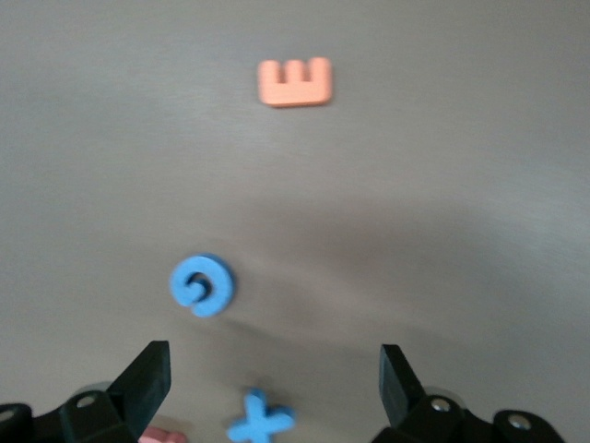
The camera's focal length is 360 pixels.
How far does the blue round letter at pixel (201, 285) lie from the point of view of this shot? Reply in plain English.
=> Its depth is about 189 mm.
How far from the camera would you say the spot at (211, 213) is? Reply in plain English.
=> About 190 mm.
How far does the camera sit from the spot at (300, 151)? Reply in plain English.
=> I'd estimate 182 mm.
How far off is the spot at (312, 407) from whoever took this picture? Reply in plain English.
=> About 201 mm from the camera.
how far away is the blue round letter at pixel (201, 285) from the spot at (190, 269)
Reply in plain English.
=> About 10 mm, straight-line.
